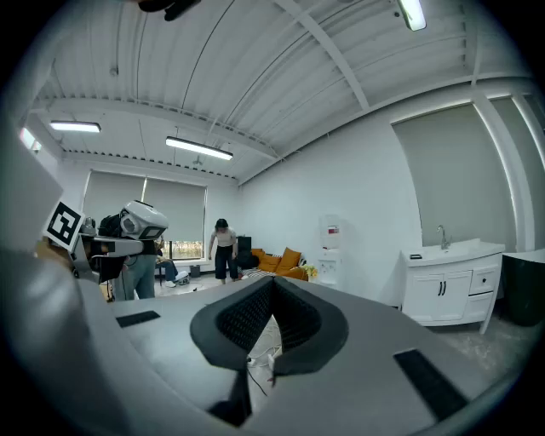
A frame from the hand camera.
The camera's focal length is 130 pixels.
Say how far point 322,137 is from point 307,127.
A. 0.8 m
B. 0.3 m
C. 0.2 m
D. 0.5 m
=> B
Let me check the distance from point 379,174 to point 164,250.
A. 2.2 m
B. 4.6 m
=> B
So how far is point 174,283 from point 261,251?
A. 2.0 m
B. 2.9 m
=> A
